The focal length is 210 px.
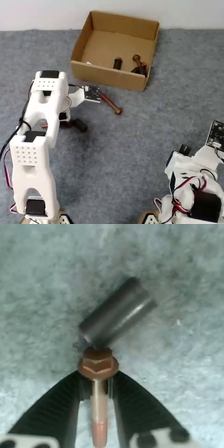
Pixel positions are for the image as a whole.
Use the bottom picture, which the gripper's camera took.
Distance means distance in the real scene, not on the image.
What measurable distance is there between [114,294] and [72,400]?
0.05 meters

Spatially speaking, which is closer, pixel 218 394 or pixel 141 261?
pixel 141 261

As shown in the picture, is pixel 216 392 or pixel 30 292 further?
pixel 216 392

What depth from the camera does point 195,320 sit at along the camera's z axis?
0.12m

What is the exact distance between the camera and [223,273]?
0.365 ft

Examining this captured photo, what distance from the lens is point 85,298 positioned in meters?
0.10

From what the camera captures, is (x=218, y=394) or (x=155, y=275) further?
(x=218, y=394)

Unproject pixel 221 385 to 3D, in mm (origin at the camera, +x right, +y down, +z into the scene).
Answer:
(74, 34, 145)

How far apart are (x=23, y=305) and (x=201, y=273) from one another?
0.09 m

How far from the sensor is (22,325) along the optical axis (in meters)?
0.10

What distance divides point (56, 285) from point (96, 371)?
45 mm

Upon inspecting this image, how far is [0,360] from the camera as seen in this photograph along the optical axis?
0.361ft

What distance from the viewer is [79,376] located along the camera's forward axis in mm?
114

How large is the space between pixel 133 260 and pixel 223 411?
0.13m

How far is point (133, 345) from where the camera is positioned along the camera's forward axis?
12.0 centimetres

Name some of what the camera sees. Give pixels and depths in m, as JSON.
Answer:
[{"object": "bolt", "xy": [97, 366], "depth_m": 0.101}]

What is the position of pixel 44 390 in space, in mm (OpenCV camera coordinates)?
(-39, 32, 122)

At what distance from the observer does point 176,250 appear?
0.10 metres
